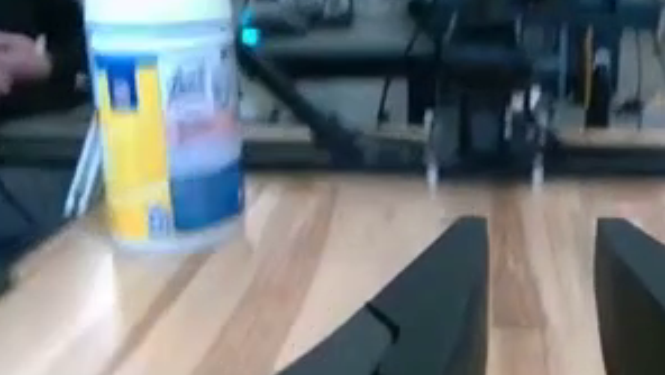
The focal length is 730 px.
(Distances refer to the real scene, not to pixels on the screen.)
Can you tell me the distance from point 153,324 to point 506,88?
39.9cm

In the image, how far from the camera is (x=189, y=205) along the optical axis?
0.603m

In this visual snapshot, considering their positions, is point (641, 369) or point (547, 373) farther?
point (547, 373)

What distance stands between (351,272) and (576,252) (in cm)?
18.1

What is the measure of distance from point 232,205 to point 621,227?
0.546 metres

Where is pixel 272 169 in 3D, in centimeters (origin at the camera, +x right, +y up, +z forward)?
(-5.9, 2.0, 79.5)

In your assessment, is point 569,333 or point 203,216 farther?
point 203,216

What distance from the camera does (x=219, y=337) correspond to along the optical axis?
1.637 ft

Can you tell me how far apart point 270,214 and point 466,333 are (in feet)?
2.023

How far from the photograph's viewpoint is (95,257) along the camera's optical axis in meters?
0.625

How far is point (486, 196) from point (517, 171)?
62 mm

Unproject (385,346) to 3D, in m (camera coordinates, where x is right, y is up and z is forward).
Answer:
(0.005, -0.014, 0.068)

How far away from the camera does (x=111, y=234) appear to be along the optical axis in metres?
0.662

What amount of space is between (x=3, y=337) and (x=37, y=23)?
49.2 centimetres

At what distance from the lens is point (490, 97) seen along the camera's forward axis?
72.9 centimetres

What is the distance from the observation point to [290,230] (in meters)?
0.650

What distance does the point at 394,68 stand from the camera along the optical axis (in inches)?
44.95

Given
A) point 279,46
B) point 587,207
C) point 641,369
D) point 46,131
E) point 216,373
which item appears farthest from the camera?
point 279,46

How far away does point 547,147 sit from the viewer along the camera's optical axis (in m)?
0.763

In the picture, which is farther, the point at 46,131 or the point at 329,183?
the point at 46,131

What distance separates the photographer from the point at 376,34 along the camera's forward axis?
1195mm

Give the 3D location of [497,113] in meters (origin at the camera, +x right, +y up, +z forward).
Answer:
(0.170, 0.076, 0.732)

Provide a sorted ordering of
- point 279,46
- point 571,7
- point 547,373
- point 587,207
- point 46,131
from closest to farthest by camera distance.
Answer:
point 547,373, point 571,7, point 587,207, point 46,131, point 279,46
